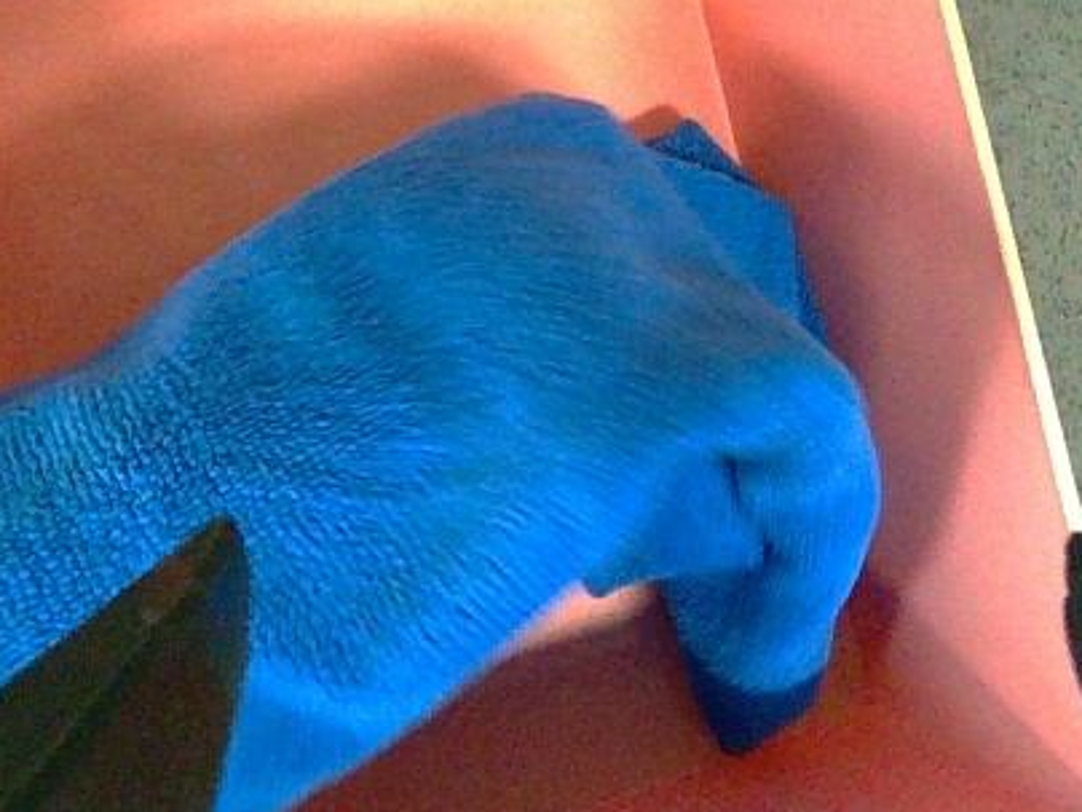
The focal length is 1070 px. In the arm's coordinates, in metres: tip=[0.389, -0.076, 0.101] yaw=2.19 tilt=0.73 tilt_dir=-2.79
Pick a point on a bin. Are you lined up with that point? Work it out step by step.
Bin: at (815, 6)
Going straight down, the gripper lands at: (484, 528)
Gap right in the image ≈ 0.092 m
Gap up in the image ≈ 0.129 m
Image right, in the arm's axes = (cos(yaw), sin(yaw)) = (cos(2.19), sin(2.19)) = (-0.580, 0.814)
Image up, in the arm's axes = (-sin(yaw), cos(yaw)) = (-0.814, -0.580)
Move = gap right × image right + gap up × image up = 0.092 × (-0.580, 0.814) + 0.129 × (-0.814, -0.580) = (-0.158, 0.000) m
Goal = tip + move = (0.389, -0.076) + (-0.158, 0.000) = (0.231, -0.076) m
Distance to move = √((-0.158)² + 0.000²) = 0.158 m
Lined up (within 0.02 m)? 0.158 ≥ 0.02, so no
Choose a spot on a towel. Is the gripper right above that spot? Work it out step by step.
Towel: at (419, 430)
Going straight down, the gripper lands at: (484, 528)
Gap right in the image ≈ -0.011 m
Gap up in the image ≈ 0.015 m
Image right, in the arm's axes = (cos(yaw), sin(yaw)) = (cos(2.19), sin(2.19)) = (-0.580, 0.814)
Image up, in the arm's axes = (-sin(yaw), cos(yaw)) = (-0.814, -0.580)
Move = gap right × image right + gap up × image up = -0.011 × (-0.580, 0.814) + 0.015 × (-0.814, -0.580) = (-0.006, -0.018) m
Goal = tip + move = (0.389, -0.076) + (-0.006, -0.018) = (0.383, -0.094) m
Distance to move = √((-0.006)² + (-0.018)²) = 0.019 m
Lined up (within 0.02 m)? 0.019 < 0.02, so yes
